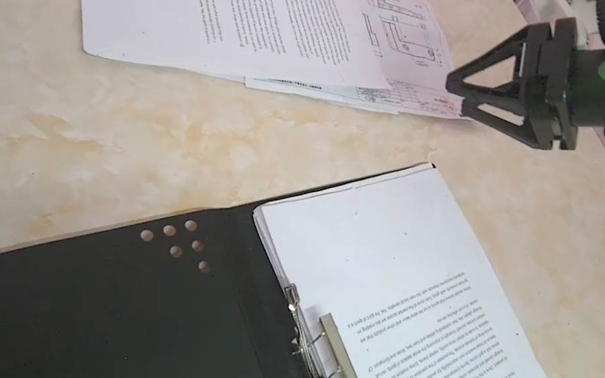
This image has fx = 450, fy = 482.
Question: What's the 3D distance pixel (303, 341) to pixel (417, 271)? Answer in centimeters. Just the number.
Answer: 12.9

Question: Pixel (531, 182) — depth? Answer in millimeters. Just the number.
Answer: 533

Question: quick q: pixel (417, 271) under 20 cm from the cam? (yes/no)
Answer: no

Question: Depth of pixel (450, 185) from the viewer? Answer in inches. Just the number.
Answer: 18.4

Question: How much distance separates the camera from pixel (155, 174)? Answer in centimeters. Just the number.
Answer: 33.6

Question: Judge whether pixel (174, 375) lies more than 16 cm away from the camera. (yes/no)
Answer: yes

